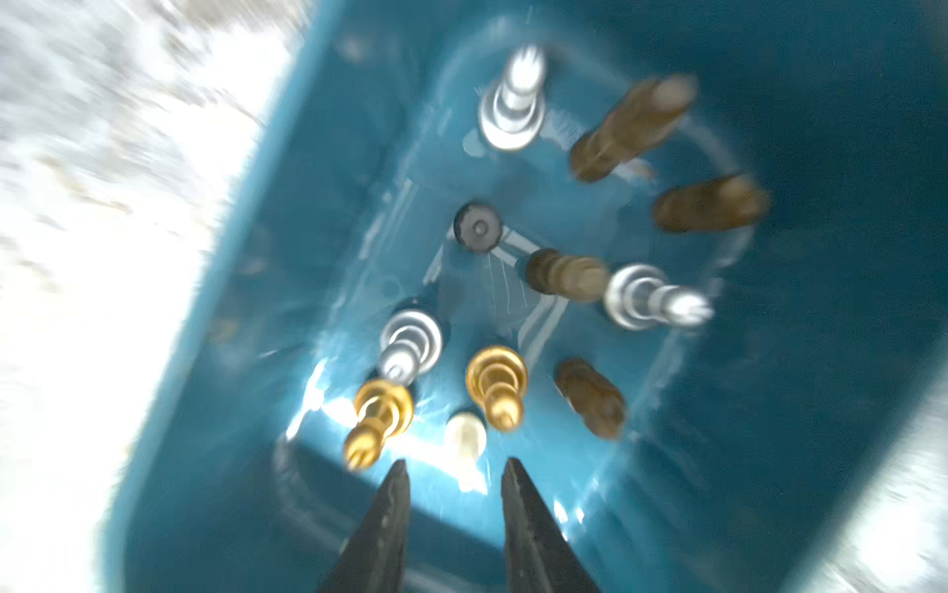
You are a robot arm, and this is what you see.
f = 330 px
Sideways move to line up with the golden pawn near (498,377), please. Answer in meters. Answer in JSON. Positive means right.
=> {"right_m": 0.014}
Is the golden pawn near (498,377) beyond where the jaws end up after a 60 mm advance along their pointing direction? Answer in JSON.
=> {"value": false}
